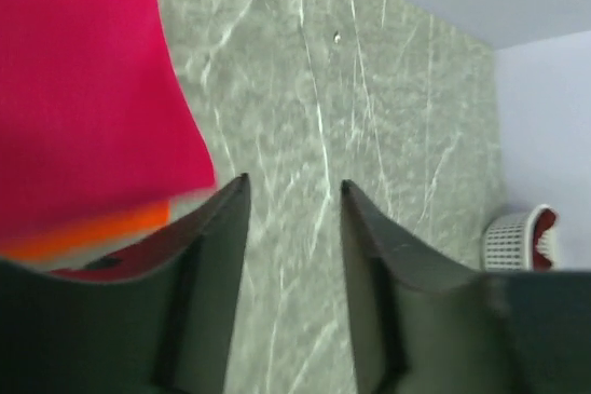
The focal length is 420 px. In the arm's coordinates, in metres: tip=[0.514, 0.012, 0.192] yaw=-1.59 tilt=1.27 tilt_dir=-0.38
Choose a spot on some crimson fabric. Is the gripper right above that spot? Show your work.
Crimson fabric: pixel (83, 132)
Going straight down, the gripper lands at: (134, 201)
Error right in the picture ≈ -0.032 m
Error up in the picture ≈ 0.031 m
Picture right, in the arm's axes = (cos(yaw), sin(yaw)) = (cos(-1.59), sin(-1.59)) = (-0.019, -1.000)
Picture up, in the arm's axes = (-sin(yaw), cos(yaw)) = (1.000, -0.019)
Move = error right × picture right + error up × picture up = -0.032 × (-0.019, -1.000) + 0.031 × (1.000, -0.019) = (0.032, 0.031) m
New position = tip + move = (0.514, 0.012) + (0.032, 0.031) = (0.546, 0.043) m
Distance to move = √(0.032² + 0.031²) = 0.045 m
Lined up (within 0.02 m)? 0.045 ≥ 0.02, so no
